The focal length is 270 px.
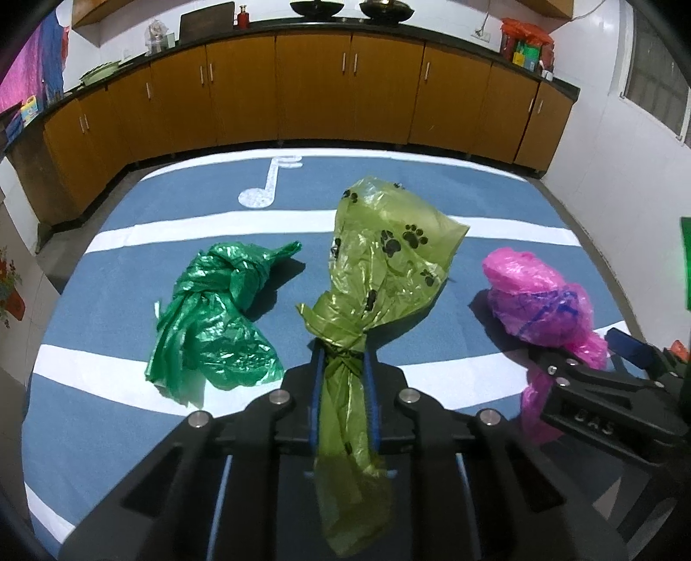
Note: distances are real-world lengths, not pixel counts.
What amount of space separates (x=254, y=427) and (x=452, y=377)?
0.108 meters

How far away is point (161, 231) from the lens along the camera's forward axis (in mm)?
189

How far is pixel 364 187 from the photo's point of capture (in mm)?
158

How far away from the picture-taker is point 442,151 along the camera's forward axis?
148.8cm

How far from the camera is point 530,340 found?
120 millimetres

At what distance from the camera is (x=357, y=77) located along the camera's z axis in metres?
1.082

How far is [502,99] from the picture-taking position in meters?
1.095

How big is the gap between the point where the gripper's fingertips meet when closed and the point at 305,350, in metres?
0.021

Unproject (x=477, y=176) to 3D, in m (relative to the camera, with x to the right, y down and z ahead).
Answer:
(0.166, -0.131, 0.280)

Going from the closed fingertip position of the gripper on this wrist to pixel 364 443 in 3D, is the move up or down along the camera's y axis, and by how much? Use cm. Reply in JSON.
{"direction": "down", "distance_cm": 2.5}

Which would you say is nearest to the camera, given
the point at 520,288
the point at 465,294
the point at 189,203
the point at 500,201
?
the point at 520,288

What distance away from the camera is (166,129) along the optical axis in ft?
3.752

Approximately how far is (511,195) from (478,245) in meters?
0.137

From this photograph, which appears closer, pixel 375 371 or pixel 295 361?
pixel 375 371

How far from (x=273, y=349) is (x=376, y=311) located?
56mm

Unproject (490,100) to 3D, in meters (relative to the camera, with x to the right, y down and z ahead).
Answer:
(0.872, -1.084, 1.119)

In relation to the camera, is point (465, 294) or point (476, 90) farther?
point (476, 90)

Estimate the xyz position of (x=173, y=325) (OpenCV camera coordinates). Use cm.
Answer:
(-7.9, 2.0, 10.3)

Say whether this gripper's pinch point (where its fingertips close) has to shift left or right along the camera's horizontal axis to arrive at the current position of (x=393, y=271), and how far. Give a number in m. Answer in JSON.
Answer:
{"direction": "right", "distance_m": 0.025}

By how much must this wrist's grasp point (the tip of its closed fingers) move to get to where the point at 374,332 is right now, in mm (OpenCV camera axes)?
(17, -7, 14)

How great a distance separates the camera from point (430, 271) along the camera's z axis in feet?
0.454

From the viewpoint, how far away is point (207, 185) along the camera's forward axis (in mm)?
232

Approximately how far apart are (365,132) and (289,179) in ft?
4.461

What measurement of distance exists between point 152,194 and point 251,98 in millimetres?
1301

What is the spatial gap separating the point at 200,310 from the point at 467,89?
5.482 feet

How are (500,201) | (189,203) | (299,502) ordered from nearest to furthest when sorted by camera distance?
(299,502)
(189,203)
(500,201)

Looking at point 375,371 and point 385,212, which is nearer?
point 375,371
